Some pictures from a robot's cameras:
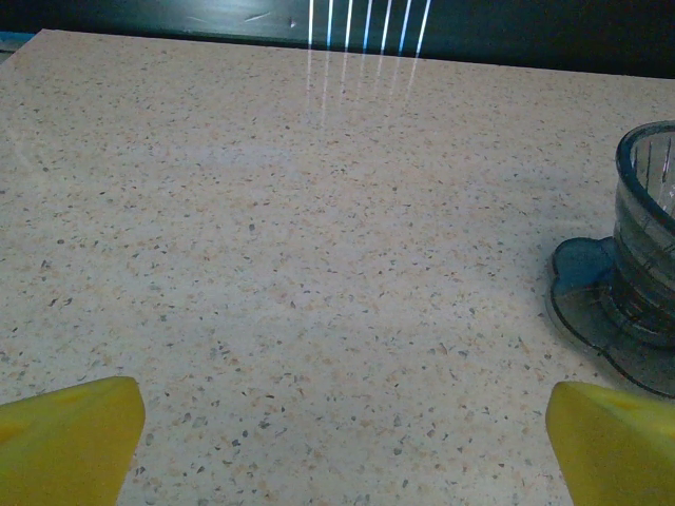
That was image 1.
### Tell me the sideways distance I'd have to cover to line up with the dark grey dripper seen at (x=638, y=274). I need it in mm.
Right 118 mm

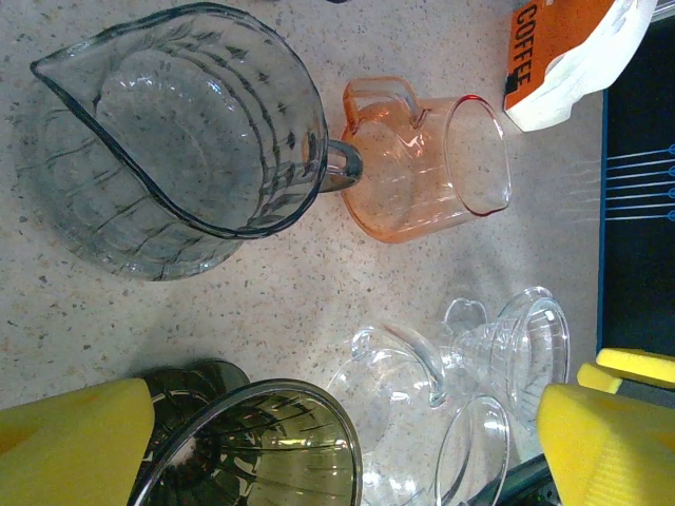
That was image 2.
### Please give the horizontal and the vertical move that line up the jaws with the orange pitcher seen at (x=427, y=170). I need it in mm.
Right 49 mm, then up 6 mm

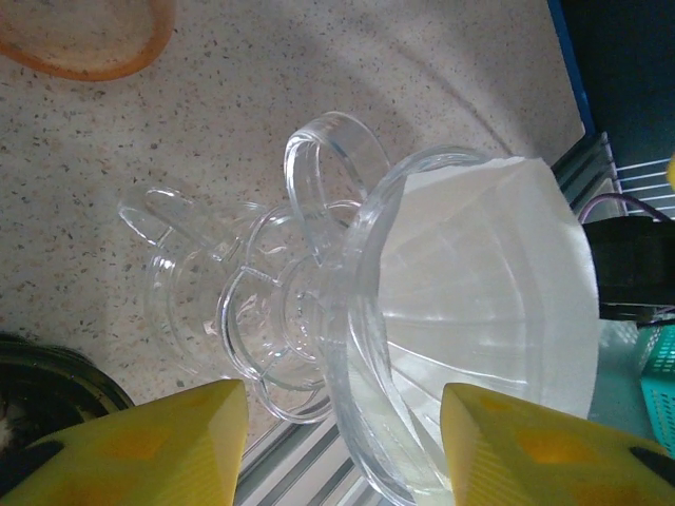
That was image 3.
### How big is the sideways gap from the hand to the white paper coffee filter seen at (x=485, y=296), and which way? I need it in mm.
Right 51 mm

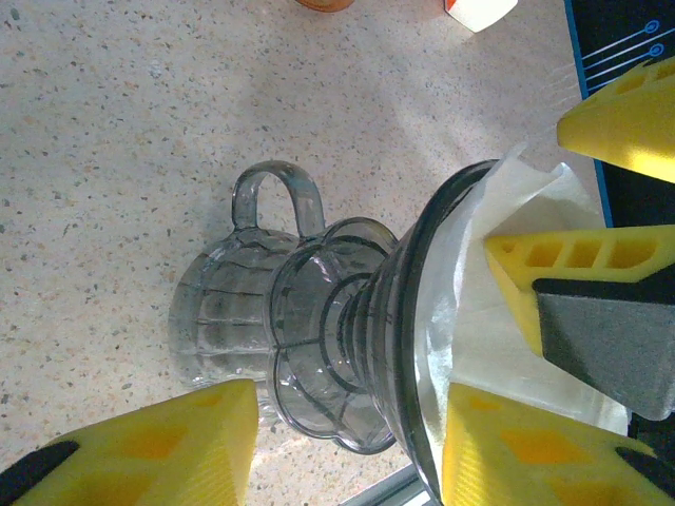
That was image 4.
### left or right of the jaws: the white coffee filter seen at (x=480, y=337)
Right

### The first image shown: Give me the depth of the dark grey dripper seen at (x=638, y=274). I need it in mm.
162 mm

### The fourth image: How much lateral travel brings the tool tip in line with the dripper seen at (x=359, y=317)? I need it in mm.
Right 5 mm

